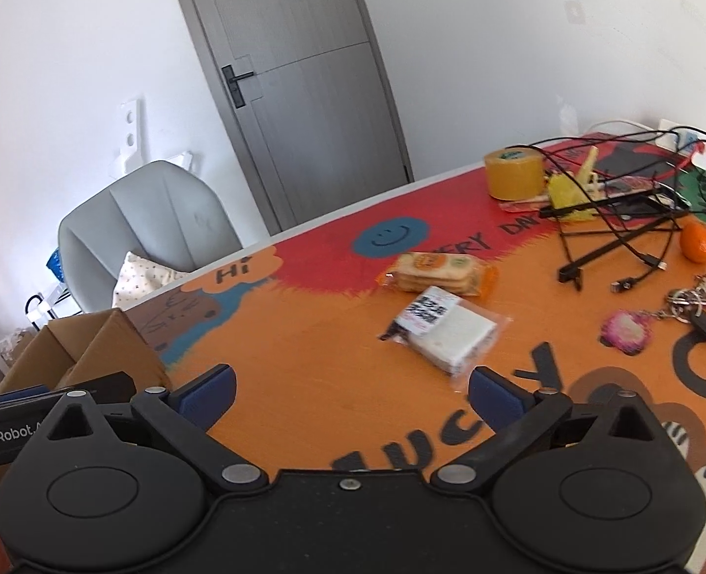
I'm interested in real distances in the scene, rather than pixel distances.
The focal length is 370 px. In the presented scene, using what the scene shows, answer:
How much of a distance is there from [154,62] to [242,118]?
579 mm

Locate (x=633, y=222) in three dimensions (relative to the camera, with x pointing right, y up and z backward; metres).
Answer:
(0.313, 0.070, -0.317)

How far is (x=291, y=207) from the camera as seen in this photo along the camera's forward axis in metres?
1.952

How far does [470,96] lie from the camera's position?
108.7cm

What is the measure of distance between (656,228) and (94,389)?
0.489 meters

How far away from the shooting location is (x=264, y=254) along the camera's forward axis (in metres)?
0.504

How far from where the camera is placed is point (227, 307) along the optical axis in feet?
1.367

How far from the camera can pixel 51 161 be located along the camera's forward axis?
4.640 ft

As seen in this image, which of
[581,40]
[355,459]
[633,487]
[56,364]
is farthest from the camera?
[581,40]

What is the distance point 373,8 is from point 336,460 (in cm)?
190.4

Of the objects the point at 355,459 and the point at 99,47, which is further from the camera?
the point at 99,47

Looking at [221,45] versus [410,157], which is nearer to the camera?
[221,45]

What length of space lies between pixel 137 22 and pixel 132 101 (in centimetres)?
43.3

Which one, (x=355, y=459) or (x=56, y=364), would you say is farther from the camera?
(x=56, y=364)

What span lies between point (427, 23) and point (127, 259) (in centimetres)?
126.4

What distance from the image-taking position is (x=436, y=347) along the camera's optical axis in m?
0.246

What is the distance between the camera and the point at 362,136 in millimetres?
1856

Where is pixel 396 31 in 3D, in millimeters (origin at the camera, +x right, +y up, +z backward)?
(196, 1136, -1345)

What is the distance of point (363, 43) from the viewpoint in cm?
159.5

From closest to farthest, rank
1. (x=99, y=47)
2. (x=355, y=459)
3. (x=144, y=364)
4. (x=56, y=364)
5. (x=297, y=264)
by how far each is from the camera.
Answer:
(x=355, y=459) < (x=144, y=364) < (x=56, y=364) < (x=297, y=264) < (x=99, y=47)

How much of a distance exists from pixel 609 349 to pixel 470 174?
0.385m

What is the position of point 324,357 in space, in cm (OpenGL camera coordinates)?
(-2.4, -5.9, -30.6)

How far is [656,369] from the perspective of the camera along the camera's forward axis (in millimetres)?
188
